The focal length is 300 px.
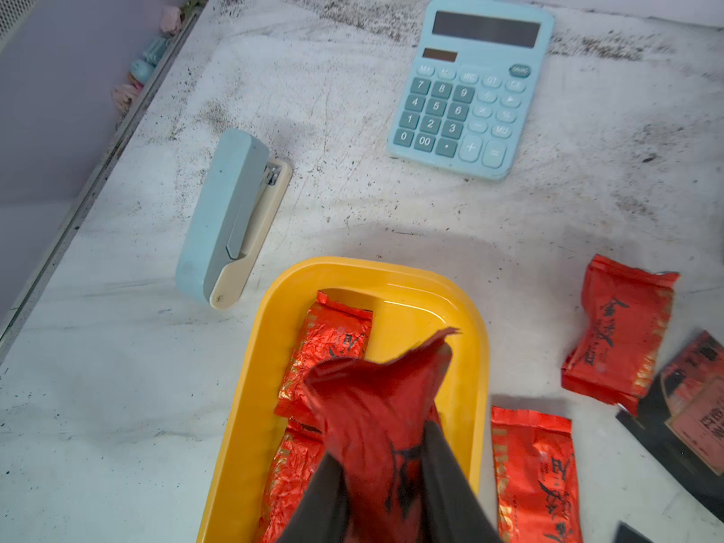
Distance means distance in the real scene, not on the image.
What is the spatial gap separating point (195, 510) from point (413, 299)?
0.821 ft

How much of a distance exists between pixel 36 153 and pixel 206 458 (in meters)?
0.416

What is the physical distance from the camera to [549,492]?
202 mm

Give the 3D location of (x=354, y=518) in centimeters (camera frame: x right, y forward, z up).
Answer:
(-0.1, 7.0, -5.2)

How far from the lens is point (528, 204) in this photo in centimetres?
26.2

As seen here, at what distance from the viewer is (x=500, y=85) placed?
0.268 metres

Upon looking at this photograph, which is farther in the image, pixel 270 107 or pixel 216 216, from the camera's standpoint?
pixel 270 107

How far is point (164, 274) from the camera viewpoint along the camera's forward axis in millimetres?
342

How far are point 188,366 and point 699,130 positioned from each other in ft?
1.654

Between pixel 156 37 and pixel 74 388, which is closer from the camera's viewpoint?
pixel 74 388

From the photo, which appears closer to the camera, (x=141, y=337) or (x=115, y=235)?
(x=141, y=337)

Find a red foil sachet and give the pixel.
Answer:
[370, 389]

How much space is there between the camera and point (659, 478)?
0.199 m

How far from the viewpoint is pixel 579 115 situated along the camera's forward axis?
267mm

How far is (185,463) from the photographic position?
0.942 feet

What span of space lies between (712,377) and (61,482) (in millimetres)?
556

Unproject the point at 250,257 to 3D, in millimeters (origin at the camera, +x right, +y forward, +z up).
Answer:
(-108, 308, 13)

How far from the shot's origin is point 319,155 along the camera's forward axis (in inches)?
12.94
